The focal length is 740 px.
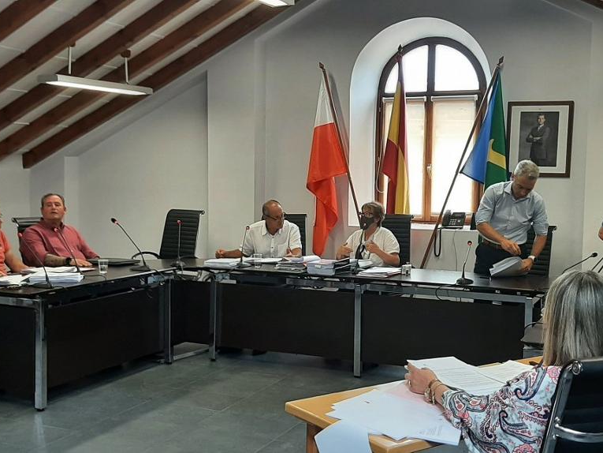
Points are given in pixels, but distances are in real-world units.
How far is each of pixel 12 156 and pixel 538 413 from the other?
25.7 ft

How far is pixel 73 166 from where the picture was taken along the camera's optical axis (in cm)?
873

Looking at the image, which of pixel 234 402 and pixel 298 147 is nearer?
pixel 234 402

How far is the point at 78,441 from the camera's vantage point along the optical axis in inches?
150

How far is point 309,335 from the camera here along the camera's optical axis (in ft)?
17.1

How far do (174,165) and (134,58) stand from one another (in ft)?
4.51

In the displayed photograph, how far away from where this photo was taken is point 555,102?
6475 millimetres

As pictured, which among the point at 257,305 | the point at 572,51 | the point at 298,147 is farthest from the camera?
the point at 298,147

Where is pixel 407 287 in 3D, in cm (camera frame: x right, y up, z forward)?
(69, -40, 483)

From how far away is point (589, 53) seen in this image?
632 cm

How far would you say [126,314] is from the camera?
503 centimetres

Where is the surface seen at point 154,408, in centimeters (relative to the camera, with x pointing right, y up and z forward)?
(-85, -105, 436)

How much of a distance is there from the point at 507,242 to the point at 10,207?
5905 millimetres

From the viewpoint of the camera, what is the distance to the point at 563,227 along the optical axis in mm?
6471

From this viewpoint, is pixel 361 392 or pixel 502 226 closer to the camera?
pixel 361 392

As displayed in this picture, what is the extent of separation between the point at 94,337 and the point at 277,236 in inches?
66.5

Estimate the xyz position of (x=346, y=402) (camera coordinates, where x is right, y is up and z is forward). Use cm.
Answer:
(13, -49, 206)

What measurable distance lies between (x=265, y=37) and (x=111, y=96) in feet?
5.80

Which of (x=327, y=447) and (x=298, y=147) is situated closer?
(x=327, y=447)

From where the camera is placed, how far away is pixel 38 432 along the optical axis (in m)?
3.94

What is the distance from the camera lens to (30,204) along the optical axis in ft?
28.8

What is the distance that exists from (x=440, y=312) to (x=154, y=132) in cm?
467

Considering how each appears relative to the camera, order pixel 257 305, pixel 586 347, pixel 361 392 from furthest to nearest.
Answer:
pixel 257 305 → pixel 361 392 → pixel 586 347
